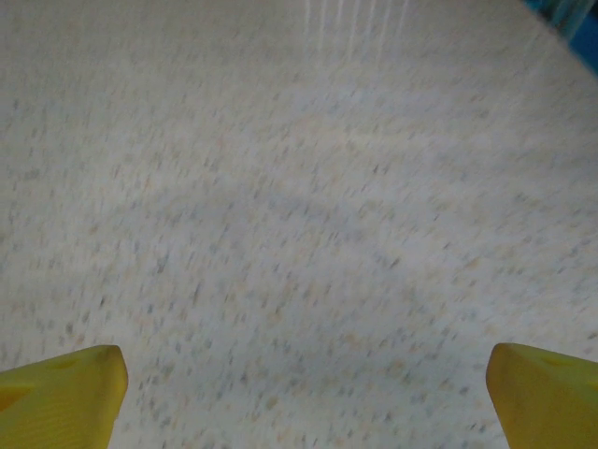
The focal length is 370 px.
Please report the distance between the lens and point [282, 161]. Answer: 21.9 cm
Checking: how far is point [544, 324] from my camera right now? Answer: 16.3 cm
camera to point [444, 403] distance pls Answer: 14.1 cm
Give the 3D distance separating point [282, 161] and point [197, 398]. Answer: 13.5 cm
